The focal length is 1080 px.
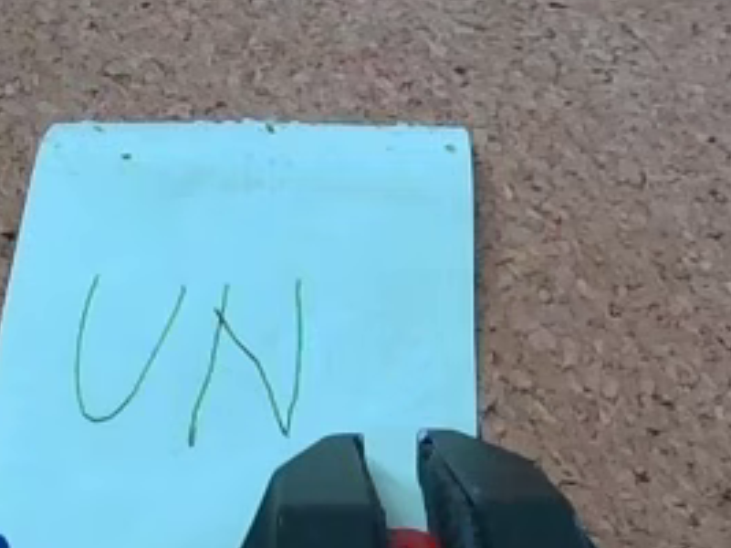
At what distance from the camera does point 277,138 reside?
5.40 inches

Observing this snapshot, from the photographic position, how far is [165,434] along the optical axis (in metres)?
0.107

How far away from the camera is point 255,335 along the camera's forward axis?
11.6 cm

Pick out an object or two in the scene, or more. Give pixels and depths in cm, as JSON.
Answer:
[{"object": "green note", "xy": [225, 390], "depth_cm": 11.1}]

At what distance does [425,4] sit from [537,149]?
34 millimetres

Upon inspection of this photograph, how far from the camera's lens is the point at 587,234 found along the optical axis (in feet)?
0.427

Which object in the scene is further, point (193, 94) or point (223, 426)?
point (193, 94)

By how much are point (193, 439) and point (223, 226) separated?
29 millimetres

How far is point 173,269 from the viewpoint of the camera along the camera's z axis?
0.398 ft

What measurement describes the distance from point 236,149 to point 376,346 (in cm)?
3.5

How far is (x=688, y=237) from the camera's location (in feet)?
0.428

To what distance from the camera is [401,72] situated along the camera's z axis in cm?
14.9

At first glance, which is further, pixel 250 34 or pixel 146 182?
pixel 250 34

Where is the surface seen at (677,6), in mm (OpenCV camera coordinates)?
(44, -38, 162)

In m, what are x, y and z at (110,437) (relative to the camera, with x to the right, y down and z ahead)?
(-0.026, 0.016, 0.107)

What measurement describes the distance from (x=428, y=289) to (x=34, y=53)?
6.8 cm

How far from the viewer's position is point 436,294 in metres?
0.121
